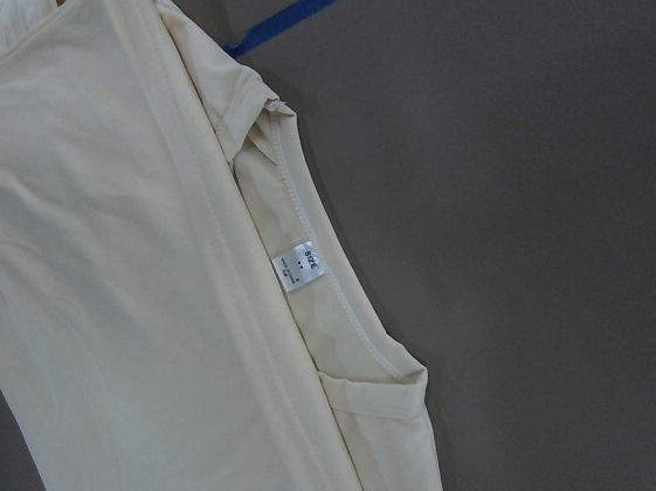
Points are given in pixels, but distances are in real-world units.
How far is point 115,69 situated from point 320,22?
13.4 centimetres

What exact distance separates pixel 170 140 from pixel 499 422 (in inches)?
9.27

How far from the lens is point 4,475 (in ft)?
1.383

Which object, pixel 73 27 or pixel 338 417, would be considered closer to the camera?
pixel 338 417

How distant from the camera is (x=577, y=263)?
0.247m

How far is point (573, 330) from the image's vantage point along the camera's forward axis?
25.2 cm

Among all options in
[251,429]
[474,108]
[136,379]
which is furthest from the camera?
[136,379]

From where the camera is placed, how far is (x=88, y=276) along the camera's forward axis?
1.151 ft

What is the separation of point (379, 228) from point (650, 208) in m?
0.122

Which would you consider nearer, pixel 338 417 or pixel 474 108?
pixel 474 108

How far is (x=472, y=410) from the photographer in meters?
0.276

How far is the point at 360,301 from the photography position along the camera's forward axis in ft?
0.942

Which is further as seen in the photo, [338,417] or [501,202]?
[338,417]

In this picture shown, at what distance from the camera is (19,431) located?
40.8 cm

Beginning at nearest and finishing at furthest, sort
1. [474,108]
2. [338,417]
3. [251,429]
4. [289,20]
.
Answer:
1. [474,108]
2. [289,20]
3. [338,417]
4. [251,429]

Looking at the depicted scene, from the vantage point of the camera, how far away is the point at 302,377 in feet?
0.988

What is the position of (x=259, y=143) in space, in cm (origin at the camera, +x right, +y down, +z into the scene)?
(-3.7, -5.5, 29.3)

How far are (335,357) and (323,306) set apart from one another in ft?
0.094

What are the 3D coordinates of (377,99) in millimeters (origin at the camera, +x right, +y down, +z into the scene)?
(25, -73, 270)

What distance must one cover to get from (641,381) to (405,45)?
0.191m

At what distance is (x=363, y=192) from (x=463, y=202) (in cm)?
5.1

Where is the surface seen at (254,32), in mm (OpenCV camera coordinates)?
(-39, -114, 289)

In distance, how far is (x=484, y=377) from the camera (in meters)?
0.271
